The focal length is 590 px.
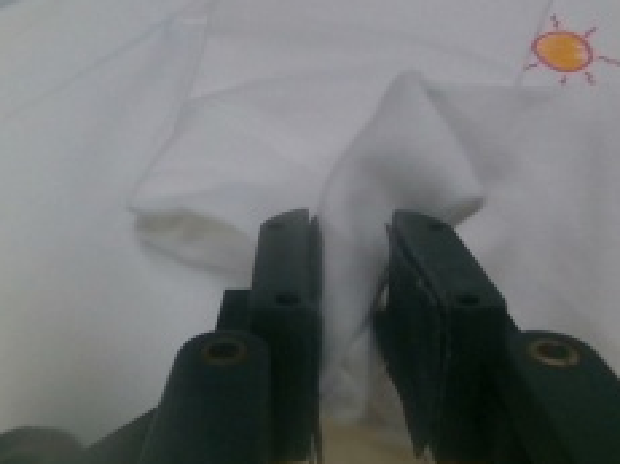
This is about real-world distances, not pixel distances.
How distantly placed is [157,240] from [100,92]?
0.057m

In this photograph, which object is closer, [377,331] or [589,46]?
[377,331]

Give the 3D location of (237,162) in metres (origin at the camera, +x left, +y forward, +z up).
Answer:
(0.016, 0.130, 0.016)

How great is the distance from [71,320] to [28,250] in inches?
0.94

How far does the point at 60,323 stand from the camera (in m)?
0.134

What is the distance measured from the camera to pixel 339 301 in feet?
0.298

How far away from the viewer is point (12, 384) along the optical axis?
0.417 feet

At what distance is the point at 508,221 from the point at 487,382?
0.072m

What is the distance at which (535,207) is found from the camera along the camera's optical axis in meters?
0.137

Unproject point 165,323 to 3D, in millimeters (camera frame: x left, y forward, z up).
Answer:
(33, 131, -21)

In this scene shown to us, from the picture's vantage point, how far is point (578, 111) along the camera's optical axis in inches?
5.92

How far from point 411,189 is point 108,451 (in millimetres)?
63

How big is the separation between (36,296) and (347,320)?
3.36 inches

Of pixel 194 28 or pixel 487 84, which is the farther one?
pixel 194 28

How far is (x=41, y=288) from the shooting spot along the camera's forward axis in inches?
5.45

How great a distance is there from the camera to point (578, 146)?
0.145 m

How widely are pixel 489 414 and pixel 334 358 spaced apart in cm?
2.5

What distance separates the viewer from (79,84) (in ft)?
0.560

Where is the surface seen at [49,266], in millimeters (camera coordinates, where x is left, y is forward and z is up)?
(63, 141, -9)

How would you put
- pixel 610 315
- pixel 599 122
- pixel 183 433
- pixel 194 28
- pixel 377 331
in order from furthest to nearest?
pixel 194 28
pixel 599 122
pixel 610 315
pixel 377 331
pixel 183 433

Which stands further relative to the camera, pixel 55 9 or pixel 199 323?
pixel 55 9

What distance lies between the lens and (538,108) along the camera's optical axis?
152 millimetres

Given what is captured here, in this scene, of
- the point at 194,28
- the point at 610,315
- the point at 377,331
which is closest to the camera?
the point at 377,331
